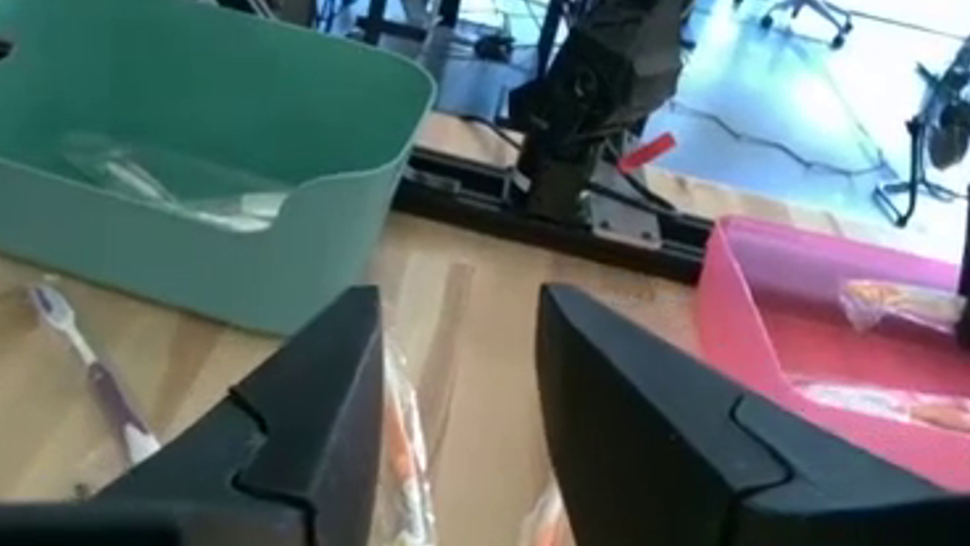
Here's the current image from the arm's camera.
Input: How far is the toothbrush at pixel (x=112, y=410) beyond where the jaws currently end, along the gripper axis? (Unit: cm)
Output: 24.9
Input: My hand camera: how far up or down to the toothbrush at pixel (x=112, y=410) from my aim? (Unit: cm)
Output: down 19.1
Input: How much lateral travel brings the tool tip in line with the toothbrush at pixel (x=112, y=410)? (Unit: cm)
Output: left 14.7
